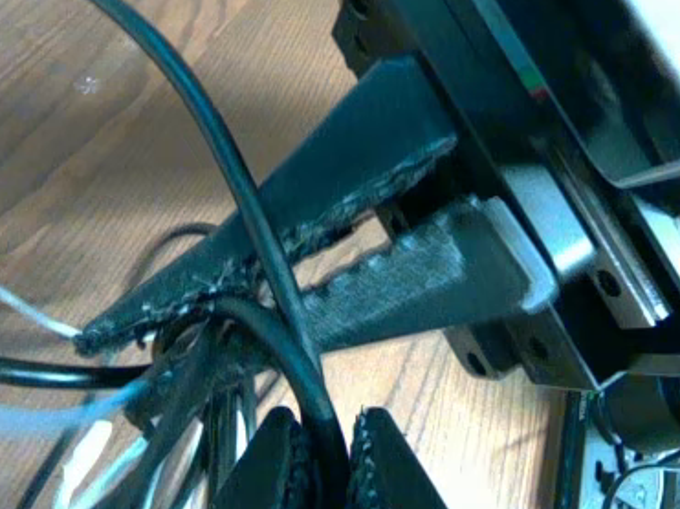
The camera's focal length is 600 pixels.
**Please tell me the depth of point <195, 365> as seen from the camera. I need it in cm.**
Approximately 10 centimeters.

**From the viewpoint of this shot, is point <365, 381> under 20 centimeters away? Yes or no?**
No

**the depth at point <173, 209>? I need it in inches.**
I'd estimate 16 inches.

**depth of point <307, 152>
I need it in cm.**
Its depth is about 10 centimeters.

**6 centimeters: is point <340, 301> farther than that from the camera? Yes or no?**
Yes

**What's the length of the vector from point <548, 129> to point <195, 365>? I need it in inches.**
Straight line: 3 inches.

